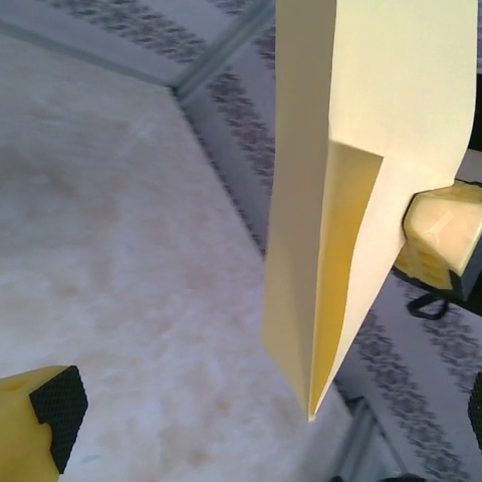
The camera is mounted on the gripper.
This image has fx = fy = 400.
<question>Fingertips to the yellow paper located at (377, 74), what's the distance? No need to be exact.</question>
<answer>4 in</answer>
